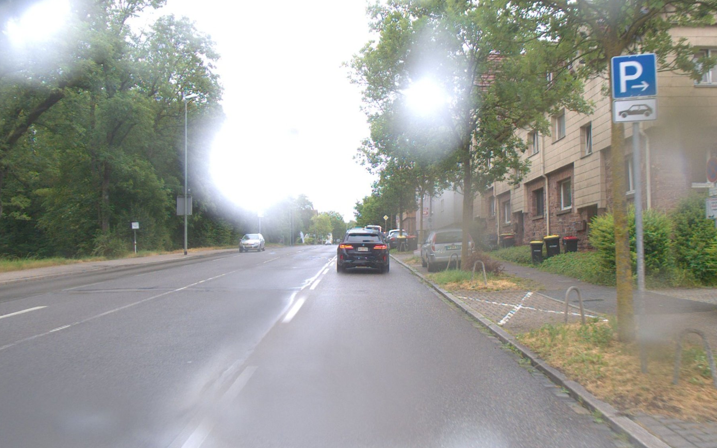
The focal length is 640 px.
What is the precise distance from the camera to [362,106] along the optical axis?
60.4 ft

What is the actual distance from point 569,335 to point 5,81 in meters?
28.6

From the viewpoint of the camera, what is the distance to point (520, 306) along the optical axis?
40.5ft

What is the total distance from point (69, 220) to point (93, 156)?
528cm

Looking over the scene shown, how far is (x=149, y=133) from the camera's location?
49.8 metres

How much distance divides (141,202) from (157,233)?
3.15m

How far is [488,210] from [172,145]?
26.3 meters

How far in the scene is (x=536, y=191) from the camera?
3038 cm

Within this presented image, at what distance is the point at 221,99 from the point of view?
54.0 m

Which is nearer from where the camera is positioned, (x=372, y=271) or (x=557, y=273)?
(x=557, y=273)

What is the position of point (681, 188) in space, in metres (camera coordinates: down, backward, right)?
(-0.95, -17.91, 9.09)

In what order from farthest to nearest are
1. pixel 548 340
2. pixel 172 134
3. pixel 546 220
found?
pixel 172 134 → pixel 546 220 → pixel 548 340

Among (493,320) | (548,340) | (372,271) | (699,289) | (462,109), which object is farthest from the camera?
(372,271)

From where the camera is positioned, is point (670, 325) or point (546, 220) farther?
point (546, 220)

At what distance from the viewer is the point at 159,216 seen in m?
47.7

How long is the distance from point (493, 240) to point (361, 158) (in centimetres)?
1493

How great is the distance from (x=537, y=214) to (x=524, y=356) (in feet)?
76.8

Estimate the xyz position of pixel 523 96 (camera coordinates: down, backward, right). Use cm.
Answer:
(-340, -1798, 463)

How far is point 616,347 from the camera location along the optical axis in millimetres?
7212

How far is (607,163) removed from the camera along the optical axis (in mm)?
21548

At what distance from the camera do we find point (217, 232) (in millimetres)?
66492

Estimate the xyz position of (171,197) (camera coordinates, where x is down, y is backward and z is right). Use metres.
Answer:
(-1.85, -48.11, -13.85)

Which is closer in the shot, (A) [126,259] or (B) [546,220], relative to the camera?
(B) [546,220]
